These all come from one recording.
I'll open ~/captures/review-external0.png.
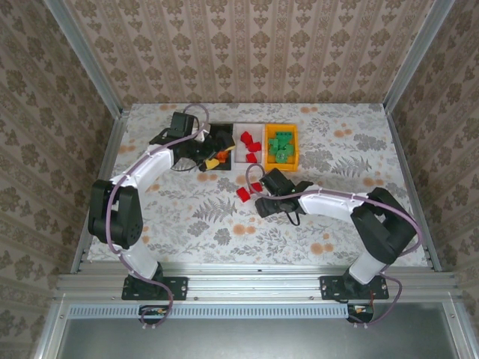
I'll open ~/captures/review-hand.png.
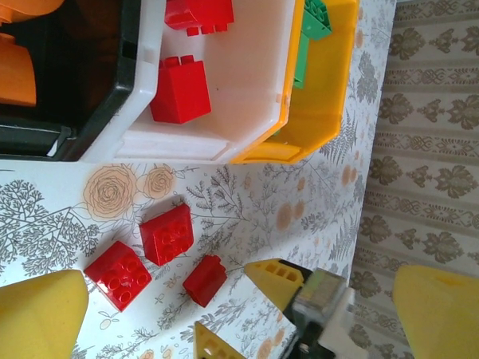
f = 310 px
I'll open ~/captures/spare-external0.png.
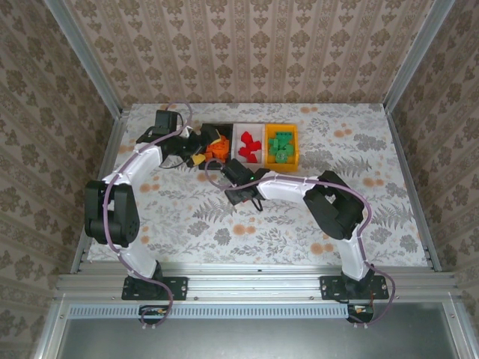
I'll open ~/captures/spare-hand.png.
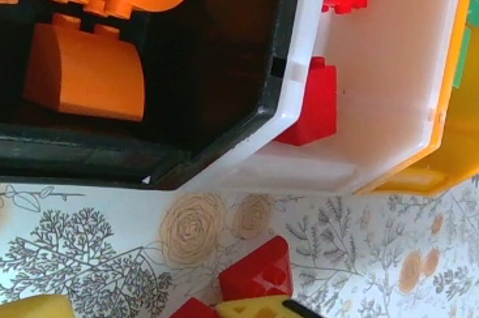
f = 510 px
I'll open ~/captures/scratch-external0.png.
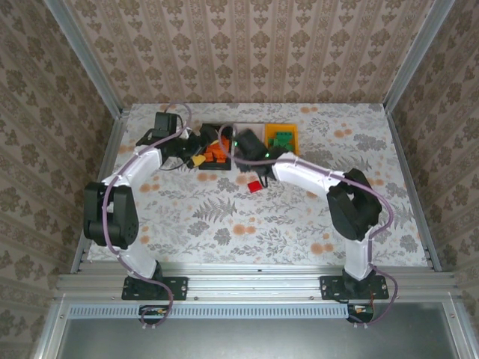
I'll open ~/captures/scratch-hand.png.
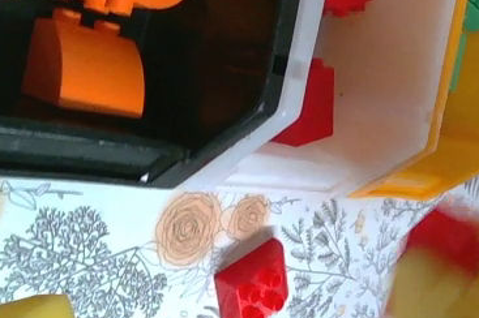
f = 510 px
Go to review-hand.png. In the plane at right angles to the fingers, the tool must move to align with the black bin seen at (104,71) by 2.3 inches to the left and 2.0 inches up.
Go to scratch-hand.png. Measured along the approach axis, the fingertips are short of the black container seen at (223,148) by 3.9 inches.
